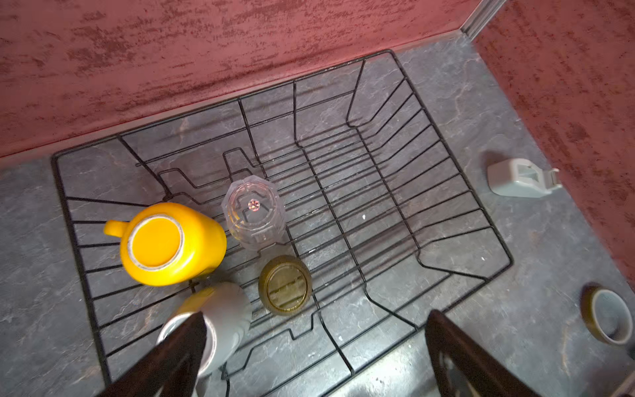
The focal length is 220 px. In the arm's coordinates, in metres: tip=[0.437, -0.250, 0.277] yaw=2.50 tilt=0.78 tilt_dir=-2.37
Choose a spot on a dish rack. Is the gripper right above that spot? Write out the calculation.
Dish rack: pixel (357, 220)
Where the gripper would land: (294, 290)
Error right in the picture ≈ 0.113 m
Error up in the picture ≈ 0.097 m
Picture right, in the arm's axes = (cos(yaw), sin(yaw)) = (cos(2.50), sin(2.50)) = (-0.801, 0.598)
Picture up, in the arm's axes = (-sin(yaw), cos(yaw)) = (-0.598, -0.801)
Move = error right × picture right + error up × picture up = 0.113 × (-0.801, 0.598) + 0.097 × (-0.598, -0.801) = (-0.149, -0.010) m
New position = tip + move = (0.437, -0.250) + (-0.149, -0.010) = (0.288, -0.260) m
Length of the move = √((-0.149)² + (-0.010)²) = 0.149 m
Lined up (within 0.02 m)? 0.149 ≥ 0.02, so no
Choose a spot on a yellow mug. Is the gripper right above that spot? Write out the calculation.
Yellow mug: pixel (169, 244)
Where the gripper would land: (294, 290)
Error right in the picture ≈ -0.125 m
Error up in the picture ≈ 0.044 m
Picture right, in the arm's axes = (cos(yaw), sin(yaw)) = (cos(2.50), sin(2.50)) = (-0.801, 0.598)
Picture up, in the arm's axes = (-sin(yaw), cos(yaw)) = (-0.598, -0.801)
Move = error right × picture right + error up × picture up = -0.125 × (-0.801, 0.598) + 0.044 × (-0.598, -0.801) = (0.074, -0.110) m
New position = tip + move = (0.437, -0.250) + (0.074, -0.110) = (0.511, -0.360) m
Length of the move = √(0.074² + (-0.110)²) = 0.133 m
Lined up (within 0.02 m)? 0.133 ≥ 0.02, so no
